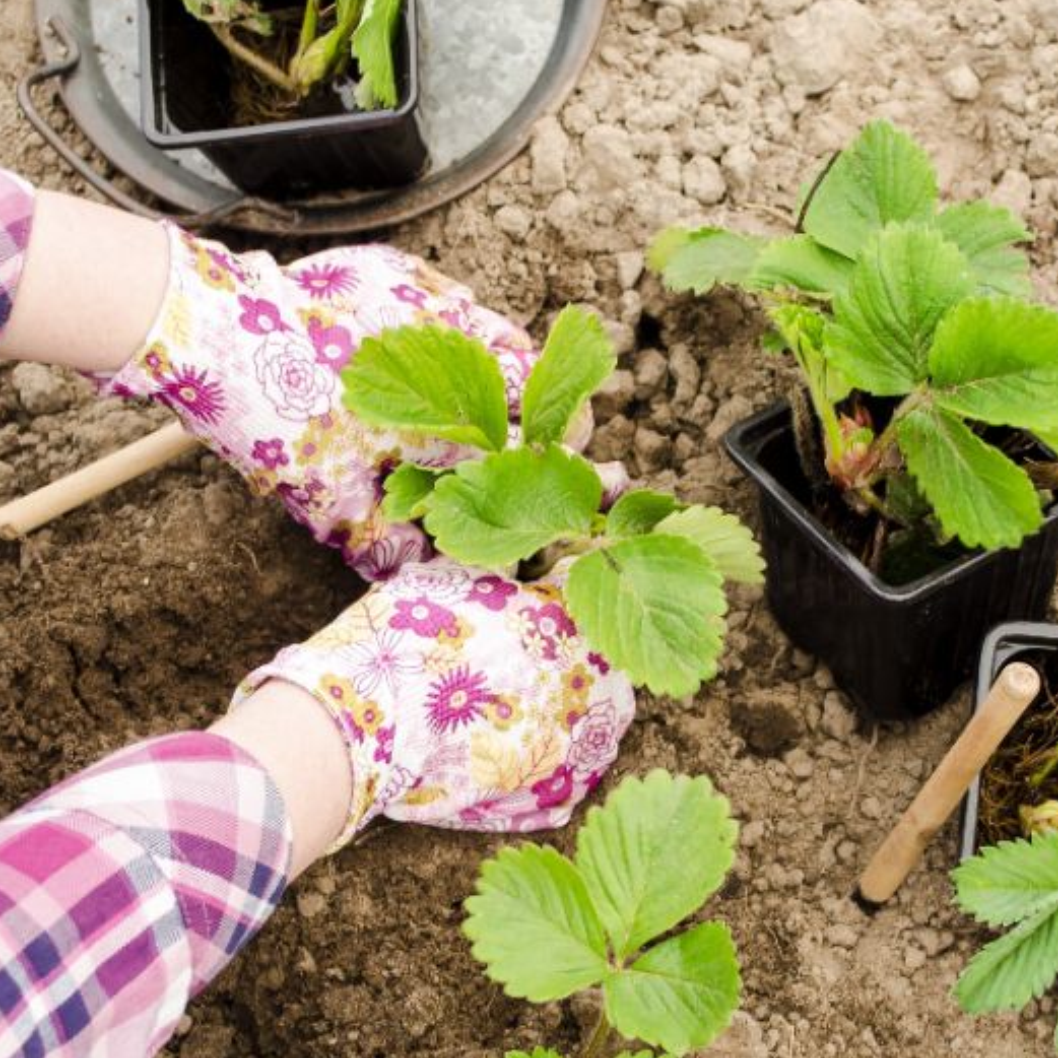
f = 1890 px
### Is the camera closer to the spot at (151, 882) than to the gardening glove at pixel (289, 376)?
Yes.

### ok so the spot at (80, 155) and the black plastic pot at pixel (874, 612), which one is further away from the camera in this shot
The spot at (80, 155).

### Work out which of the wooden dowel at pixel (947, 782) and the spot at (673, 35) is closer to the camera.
The wooden dowel at pixel (947, 782).

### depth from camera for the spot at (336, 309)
65.7 cm.

